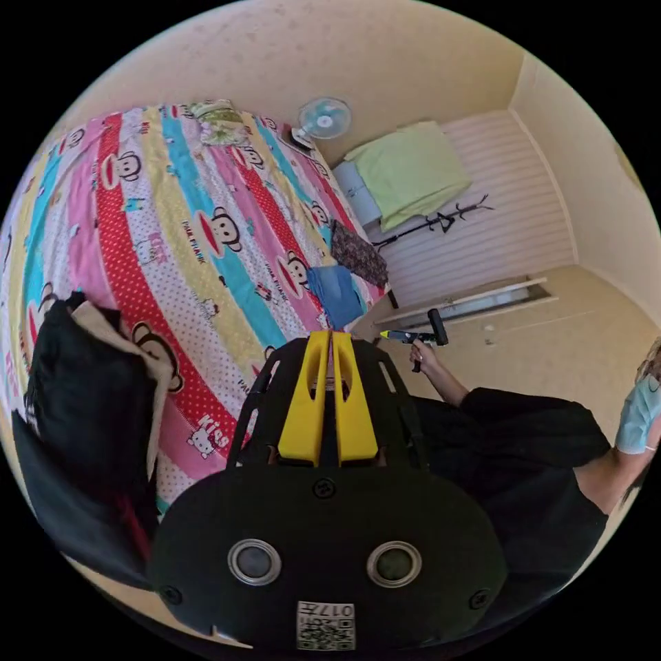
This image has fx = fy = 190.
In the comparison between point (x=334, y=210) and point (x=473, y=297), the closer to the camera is point (x=334, y=210).
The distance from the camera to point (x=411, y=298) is 3.08 m.
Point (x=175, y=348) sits 0.47 m from the camera.
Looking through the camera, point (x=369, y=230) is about 2.65 m away.
